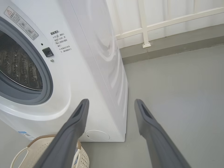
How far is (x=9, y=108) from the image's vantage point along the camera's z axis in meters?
0.427

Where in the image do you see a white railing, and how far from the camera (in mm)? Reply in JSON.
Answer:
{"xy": [168, 21], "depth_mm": 812}

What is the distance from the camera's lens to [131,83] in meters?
0.749

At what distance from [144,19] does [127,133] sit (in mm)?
770

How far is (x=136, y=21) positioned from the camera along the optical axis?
0.859m

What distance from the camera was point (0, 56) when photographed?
445mm

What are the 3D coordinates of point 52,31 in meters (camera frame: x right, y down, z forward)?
(-0.113, -0.101, 0.211)

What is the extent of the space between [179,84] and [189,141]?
0.307 meters

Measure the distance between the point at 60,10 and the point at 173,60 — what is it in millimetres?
801

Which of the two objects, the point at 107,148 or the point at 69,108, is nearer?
the point at 69,108

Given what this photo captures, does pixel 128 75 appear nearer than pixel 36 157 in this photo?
No

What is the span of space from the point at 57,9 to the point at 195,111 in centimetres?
58.7

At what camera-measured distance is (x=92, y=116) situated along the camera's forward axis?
14.38 inches

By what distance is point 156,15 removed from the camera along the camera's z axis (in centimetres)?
82.4

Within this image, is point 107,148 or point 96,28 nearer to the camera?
point 96,28

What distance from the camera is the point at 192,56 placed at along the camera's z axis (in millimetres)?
772

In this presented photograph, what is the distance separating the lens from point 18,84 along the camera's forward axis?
44.2cm

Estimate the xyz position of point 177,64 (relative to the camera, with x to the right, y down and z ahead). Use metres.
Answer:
(0.423, -0.124, 0.751)
